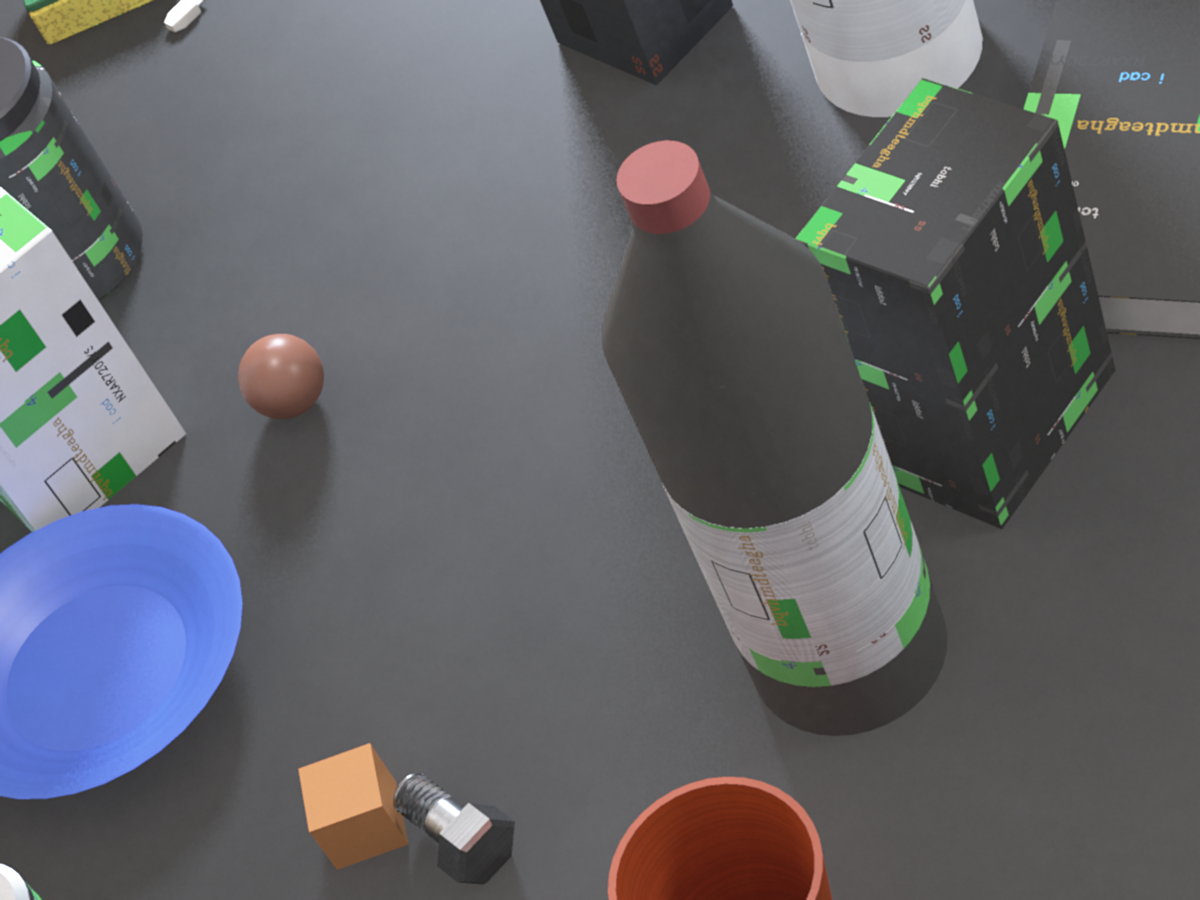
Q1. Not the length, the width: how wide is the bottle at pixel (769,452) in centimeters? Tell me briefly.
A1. Close to 8.6 centimetres.

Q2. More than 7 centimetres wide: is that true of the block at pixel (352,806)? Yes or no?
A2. no

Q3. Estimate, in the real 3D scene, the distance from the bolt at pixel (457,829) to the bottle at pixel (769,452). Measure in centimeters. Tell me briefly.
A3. ~24.7 centimetres

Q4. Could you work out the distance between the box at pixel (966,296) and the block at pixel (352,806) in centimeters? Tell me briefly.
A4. About 34.2 centimetres, straight-line.

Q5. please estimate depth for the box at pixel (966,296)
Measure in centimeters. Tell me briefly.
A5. Somewhere near 111.0 centimetres.

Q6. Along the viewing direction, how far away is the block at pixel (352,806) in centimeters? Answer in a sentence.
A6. It's roughly 117.9 centimetres from the lens.

